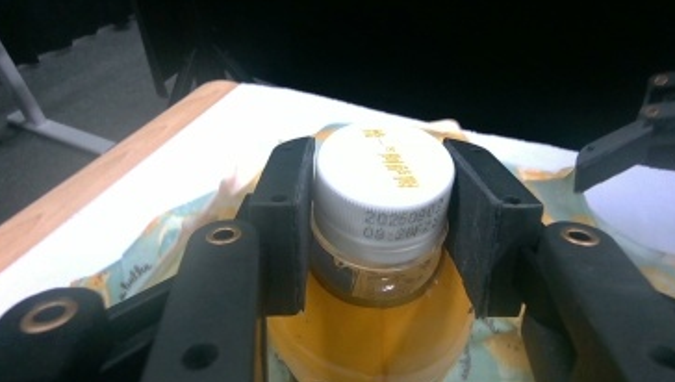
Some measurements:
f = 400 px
farther-by point (175, 89) vs point (429, 28): 345 millimetres
nearer of point (614, 212) and point (275, 50): point (614, 212)
est. distance point (503, 56) to point (217, 63): 939 millimetres
